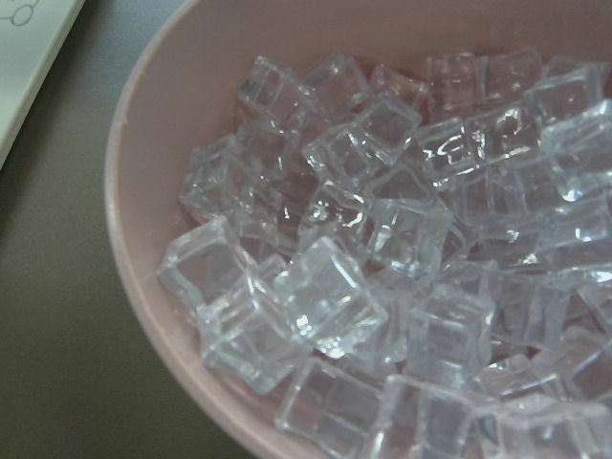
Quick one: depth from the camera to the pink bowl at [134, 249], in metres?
0.120 m.
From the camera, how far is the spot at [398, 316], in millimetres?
121 mm.
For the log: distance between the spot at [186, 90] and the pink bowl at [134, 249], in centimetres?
7.9 cm.
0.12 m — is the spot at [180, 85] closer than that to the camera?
No.
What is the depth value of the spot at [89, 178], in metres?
0.235 m.
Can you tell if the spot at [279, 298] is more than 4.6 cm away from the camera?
Yes.
